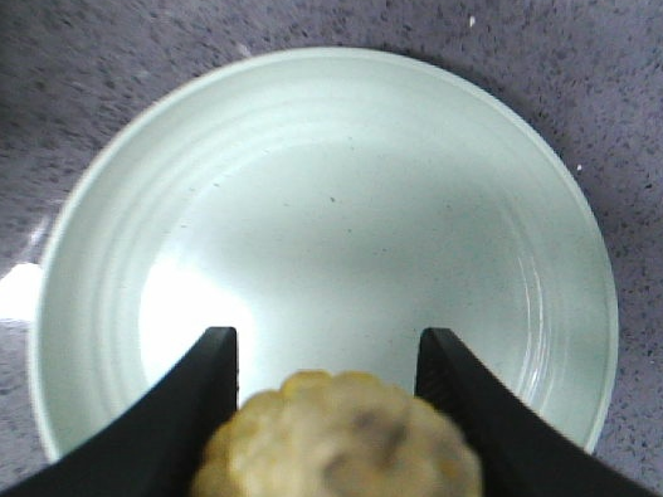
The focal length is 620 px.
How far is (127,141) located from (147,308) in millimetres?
62

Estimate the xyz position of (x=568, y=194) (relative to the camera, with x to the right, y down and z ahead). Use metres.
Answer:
(0.083, -0.019, 0.219)

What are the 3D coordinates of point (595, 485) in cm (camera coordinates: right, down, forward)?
(2.9, 2.6, 7.1)

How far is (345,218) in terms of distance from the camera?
0.769 feet

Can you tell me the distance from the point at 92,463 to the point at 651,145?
0.24 meters

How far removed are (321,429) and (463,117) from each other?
0.533 ft

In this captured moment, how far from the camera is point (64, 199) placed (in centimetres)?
23.6

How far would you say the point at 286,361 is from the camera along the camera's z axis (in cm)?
23.8

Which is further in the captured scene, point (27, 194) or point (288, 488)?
point (27, 194)

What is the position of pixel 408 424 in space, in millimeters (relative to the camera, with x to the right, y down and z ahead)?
(11, 25, 89)

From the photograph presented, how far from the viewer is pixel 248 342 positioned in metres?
0.24

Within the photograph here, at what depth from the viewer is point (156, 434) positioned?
0.265 ft

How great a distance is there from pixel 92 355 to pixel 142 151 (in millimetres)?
75

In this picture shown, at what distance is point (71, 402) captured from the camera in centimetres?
21.9

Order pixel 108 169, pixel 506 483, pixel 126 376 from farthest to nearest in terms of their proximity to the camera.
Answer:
pixel 126 376 → pixel 108 169 → pixel 506 483

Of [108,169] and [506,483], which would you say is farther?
[108,169]

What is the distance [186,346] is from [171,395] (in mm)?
149

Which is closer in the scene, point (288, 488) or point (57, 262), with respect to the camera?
point (288, 488)

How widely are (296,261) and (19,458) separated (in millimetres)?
130

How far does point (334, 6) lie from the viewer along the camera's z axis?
0.23 meters

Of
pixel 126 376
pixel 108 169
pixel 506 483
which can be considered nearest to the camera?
pixel 506 483

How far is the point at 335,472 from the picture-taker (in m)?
0.07

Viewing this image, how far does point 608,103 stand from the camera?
0.24m
